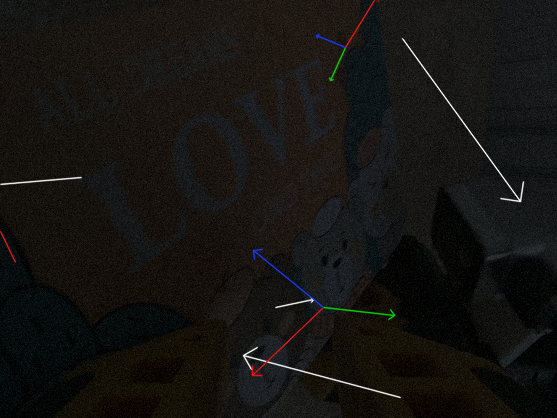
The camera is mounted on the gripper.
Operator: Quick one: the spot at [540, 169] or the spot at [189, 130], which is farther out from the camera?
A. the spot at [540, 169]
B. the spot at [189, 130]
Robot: A. the spot at [540, 169]
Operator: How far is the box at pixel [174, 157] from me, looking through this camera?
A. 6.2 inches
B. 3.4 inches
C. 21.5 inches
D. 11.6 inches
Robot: B. 3.4 inches
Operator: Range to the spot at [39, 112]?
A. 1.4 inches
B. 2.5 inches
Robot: B. 2.5 inches
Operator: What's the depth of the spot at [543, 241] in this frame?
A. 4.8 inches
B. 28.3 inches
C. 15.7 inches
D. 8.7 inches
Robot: A. 4.8 inches
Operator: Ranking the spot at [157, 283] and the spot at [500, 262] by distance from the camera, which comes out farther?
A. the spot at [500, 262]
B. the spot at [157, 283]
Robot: A. the spot at [500, 262]
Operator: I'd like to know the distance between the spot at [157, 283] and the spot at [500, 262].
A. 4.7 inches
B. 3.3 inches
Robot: A. 4.7 inches
